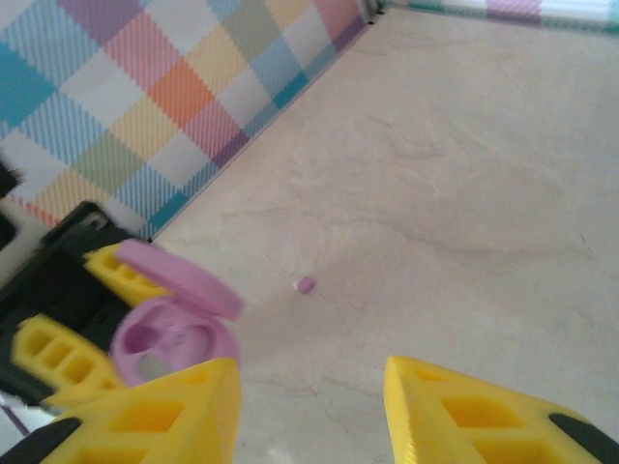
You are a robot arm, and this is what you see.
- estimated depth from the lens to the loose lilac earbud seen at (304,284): 48 centimeters
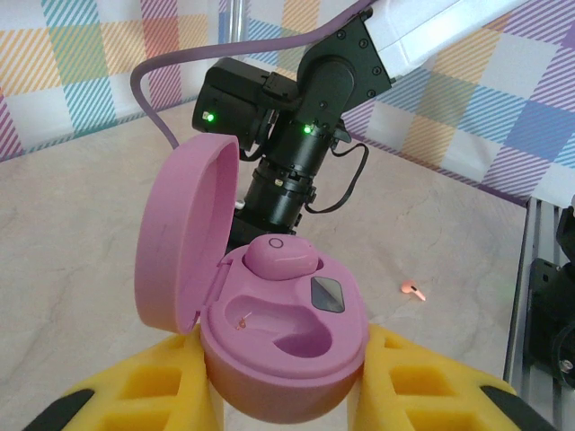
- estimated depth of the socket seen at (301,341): 8 centimeters
